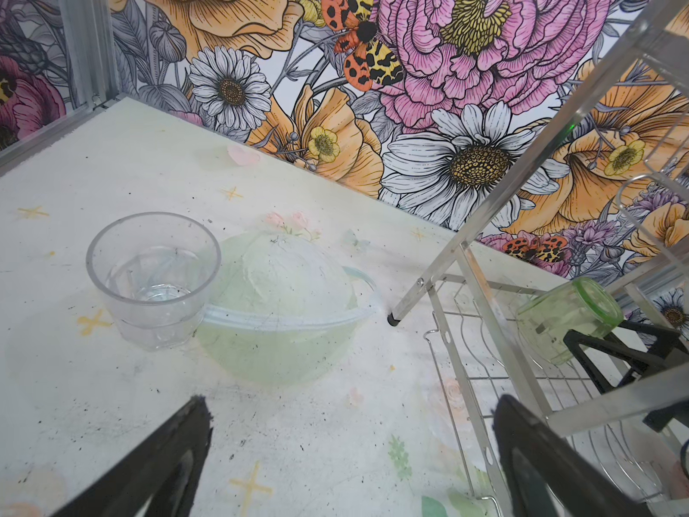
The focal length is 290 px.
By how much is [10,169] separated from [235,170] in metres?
0.232

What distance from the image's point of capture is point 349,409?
0.979 feet

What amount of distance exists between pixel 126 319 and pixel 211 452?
0.116 meters

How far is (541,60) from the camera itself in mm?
411

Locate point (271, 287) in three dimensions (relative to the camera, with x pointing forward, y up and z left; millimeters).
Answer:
(350, -31, 87)

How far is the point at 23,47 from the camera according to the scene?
35.3 cm

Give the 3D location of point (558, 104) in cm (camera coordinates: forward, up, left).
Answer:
(44.8, 23.2, -34.6)

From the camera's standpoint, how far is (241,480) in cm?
23.3

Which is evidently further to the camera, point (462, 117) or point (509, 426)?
point (462, 117)

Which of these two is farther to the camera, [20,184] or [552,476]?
[20,184]

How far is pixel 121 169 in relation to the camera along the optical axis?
369 millimetres

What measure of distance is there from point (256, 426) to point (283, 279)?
15.4 centimetres

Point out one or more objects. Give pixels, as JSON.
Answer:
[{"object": "upturned pale green bowl", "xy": [558, 321]}, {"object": "clear glass", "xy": [154, 279]}]

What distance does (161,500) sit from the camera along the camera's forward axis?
80 millimetres

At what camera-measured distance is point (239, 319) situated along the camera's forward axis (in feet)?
1.018

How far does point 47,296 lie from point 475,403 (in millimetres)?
384

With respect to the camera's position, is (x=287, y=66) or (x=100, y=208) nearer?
(x=100, y=208)

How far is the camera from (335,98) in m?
0.470
